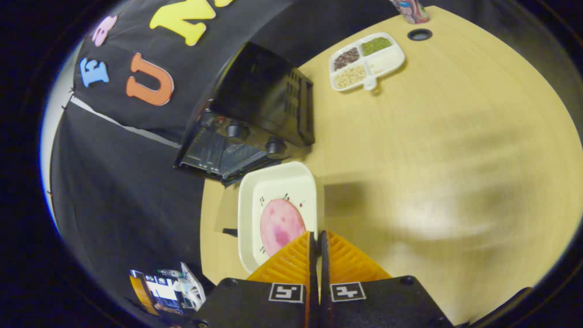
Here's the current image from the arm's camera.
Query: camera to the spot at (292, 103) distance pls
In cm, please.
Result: about 33.3 cm
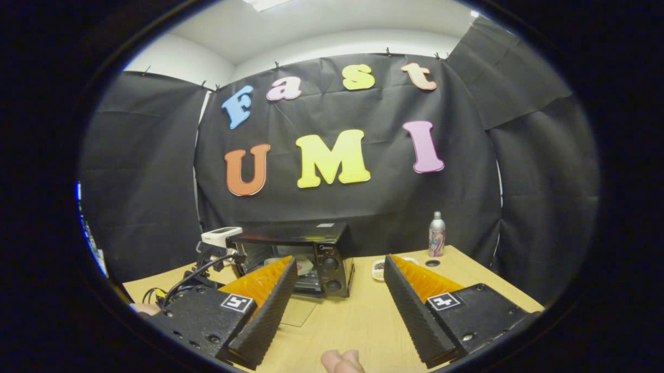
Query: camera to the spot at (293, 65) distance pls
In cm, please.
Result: about 93.4 cm
